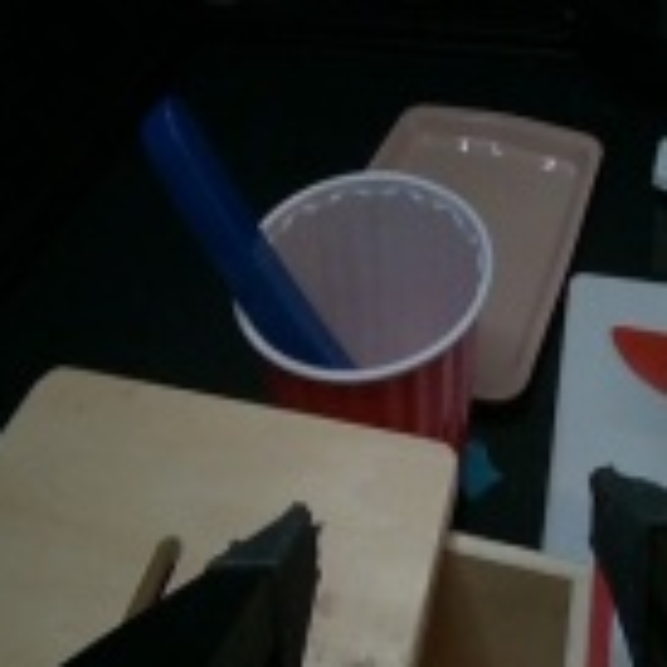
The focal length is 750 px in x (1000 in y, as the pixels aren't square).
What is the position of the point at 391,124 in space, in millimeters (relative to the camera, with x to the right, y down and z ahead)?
(42, -110, 537)

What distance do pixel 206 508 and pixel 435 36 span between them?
46.0 cm

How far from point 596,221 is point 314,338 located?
0.242 metres

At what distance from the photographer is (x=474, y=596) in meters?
0.205

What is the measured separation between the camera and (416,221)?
0.965ft

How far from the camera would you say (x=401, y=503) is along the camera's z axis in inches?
7.74

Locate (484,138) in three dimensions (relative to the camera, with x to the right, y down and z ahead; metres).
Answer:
(0.101, -0.098, 0.501)

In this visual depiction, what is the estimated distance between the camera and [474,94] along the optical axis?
54.9 centimetres

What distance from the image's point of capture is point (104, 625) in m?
0.190

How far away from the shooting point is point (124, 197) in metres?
0.527

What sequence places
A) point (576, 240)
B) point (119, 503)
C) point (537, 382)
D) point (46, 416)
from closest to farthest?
point (119, 503)
point (46, 416)
point (537, 382)
point (576, 240)

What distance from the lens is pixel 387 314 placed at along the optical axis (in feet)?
1.035

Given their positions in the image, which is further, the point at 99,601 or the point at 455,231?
the point at 455,231

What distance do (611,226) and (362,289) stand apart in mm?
193

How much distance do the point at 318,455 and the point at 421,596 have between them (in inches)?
1.84

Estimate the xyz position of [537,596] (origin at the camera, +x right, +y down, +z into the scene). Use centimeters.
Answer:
(5.5, 5.4, 19.6)

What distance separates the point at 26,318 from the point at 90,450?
0.252m

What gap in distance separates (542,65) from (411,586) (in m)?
0.456

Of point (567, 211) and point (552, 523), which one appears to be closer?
point (552, 523)

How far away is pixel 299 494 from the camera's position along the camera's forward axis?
0.670 ft

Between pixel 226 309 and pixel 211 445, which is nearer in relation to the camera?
pixel 211 445

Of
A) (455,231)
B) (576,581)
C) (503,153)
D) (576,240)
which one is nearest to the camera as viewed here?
(576,581)

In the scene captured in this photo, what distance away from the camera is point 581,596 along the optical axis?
18.3 centimetres
